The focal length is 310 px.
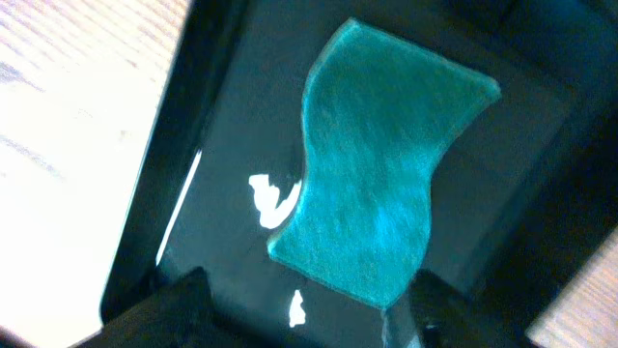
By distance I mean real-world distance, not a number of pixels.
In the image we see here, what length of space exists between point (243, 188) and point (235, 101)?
48 millimetres

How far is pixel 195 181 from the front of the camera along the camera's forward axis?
6.92 inches

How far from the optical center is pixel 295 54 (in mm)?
153

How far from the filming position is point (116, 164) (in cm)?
18.4

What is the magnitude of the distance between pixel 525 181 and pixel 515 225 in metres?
0.024

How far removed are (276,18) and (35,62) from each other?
0.140 m

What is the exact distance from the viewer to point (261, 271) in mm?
187

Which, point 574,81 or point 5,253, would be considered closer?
point 574,81

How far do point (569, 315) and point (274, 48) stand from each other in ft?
0.715

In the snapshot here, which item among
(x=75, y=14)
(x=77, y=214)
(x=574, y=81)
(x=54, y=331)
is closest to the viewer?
(x=574, y=81)

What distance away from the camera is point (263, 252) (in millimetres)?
183

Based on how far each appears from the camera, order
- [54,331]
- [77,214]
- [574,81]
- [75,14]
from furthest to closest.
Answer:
[54,331], [77,214], [75,14], [574,81]

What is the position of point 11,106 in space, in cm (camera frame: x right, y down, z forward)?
(-17.6, -4.0, 18.2)

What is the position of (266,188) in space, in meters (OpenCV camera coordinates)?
(-0.024, 0.008, 0.173)

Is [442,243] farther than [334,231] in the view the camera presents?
Yes

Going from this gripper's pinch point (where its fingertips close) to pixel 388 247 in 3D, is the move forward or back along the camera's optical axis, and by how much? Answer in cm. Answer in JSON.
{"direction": "forward", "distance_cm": 5.3}

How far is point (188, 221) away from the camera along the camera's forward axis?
0.601 feet

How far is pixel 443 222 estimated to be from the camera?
16.7cm

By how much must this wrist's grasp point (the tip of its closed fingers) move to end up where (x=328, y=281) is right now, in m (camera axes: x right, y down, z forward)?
(0.009, 0.019, 0.059)

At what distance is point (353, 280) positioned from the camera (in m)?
0.153

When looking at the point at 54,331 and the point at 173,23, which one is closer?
the point at 173,23

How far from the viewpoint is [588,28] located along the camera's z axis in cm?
13.7

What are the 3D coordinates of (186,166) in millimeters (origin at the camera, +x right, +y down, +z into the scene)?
(-68, -4, 171)

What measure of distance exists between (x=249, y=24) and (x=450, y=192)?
13.1 centimetres

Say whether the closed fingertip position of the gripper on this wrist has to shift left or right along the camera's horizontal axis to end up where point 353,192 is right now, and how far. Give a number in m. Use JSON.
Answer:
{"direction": "right", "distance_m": 0.020}

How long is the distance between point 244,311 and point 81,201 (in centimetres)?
12.3

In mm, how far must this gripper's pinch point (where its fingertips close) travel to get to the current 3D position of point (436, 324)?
37
